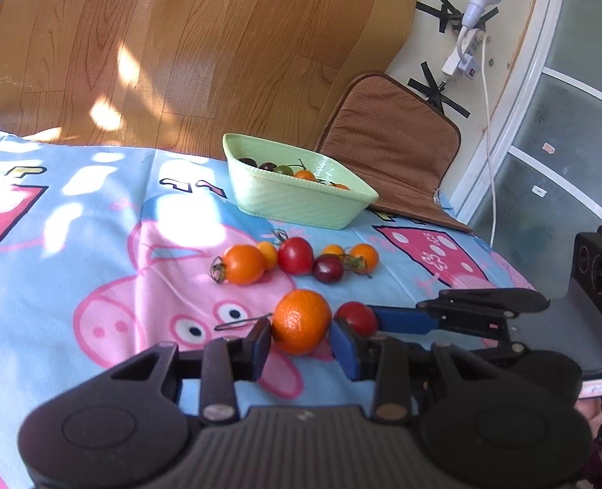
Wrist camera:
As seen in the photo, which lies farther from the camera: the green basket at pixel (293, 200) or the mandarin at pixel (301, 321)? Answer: The green basket is further away.
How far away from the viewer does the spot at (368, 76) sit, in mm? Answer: It's roughly 461 mm from the lens.
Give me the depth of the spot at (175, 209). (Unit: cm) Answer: Roughly 25.4 cm from the viewpoint.
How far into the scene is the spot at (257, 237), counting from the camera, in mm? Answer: It's about 265 mm away.
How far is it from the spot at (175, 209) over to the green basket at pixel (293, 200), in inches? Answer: About 4.6 in.
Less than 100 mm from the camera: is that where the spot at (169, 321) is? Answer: no
